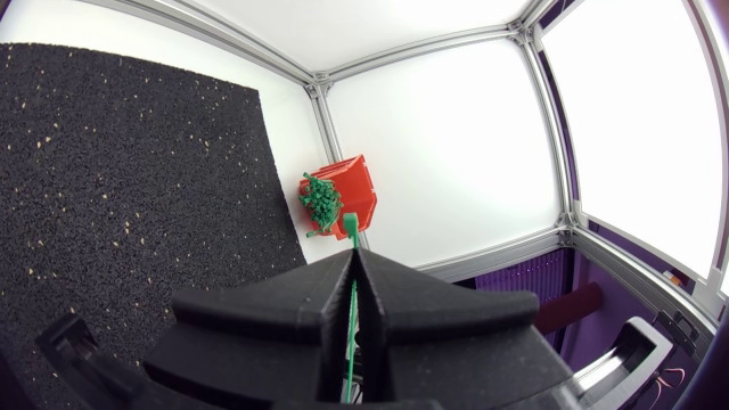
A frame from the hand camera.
How far away does the point at (332, 64) sit from the point where this was shot?
A: 359 millimeters
B: 755 millimeters
=> B
How far away does the point at (459, 97) sit from the point where this was shot?
A: 735 millimeters
B: 429 millimeters
C: 1259 millimeters
D: 2158 millimeters
=> A
How far away does the point at (193, 189) sit from the point where this was shot?
A: 71 millimeters
B: 268 millimeters
C: 110 millimeters
D: 172 millimeters
=> B
How far away does the point at (443, 18) sit from the point where this was shot?
A: 68 millimeters
B: 581 millimeters
C: 138 millimeters
D: 284 millimeters
=> B
How far away does the point at (357, 8) sit from the point where this was shot?
A: 237 millimeters
B: 945 millimeters
C: 474 millimeters
=> C
How far away does the point at (525, 341) sit from the point where this was shot?
A: 32 millimeters
B: 68 millimeters
=> A
Along the viewing direction, how far away is the point at (164, 182)?
A: 95 millimeters
B: 227 millimeters
C: 147 millimeters
D: 62 millimeters
=> B
Report the point-to-point distance between the point at (357, 8) and the point at (459, 97).
A: 433 millimeters
B: 239 millimeters
=> A
